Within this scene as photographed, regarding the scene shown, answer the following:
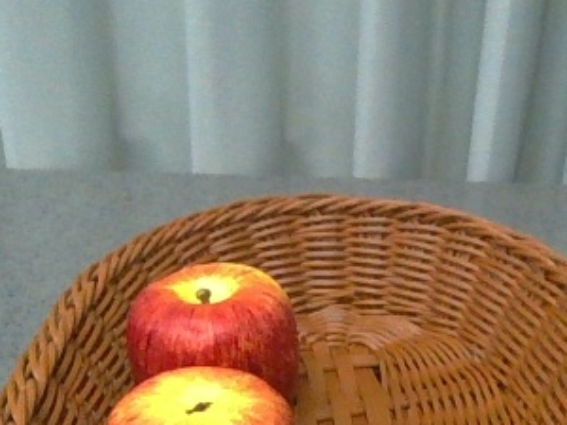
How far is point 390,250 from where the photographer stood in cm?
41.2

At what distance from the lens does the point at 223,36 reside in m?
0.626

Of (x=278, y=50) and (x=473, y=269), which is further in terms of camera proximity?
(x=278, y=50)

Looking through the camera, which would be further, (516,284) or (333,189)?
(333,189)

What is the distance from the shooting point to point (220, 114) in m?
0.651

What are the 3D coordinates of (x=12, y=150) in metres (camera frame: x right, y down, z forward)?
(-0.234, -0.052, 0.676)

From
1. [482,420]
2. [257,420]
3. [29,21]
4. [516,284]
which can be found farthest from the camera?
[29,21]

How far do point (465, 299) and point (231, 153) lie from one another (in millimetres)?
328

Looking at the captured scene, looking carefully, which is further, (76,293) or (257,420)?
(76,293)

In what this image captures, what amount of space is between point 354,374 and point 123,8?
426 mm

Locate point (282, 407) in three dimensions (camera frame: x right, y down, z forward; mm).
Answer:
(0, 65, 246)

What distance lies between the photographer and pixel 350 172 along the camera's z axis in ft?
2.242

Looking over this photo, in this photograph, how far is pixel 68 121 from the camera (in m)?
0.670

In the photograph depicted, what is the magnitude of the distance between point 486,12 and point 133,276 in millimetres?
392

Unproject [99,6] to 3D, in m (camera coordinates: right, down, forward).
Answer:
(-0.150, -0.167, 0.655)

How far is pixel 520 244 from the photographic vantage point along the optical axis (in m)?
0.368

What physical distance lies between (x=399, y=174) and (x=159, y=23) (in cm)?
23.8

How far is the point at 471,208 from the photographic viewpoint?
0.600 meters

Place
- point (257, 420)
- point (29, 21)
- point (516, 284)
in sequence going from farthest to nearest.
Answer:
1. point (29, 21)
2. point (516, 284)
3. point (257, 420)

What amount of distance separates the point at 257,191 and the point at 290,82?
10.8 centimetres

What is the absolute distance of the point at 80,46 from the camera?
0.652 metres

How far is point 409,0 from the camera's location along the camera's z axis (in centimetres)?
61.6

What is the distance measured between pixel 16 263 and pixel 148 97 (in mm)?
233
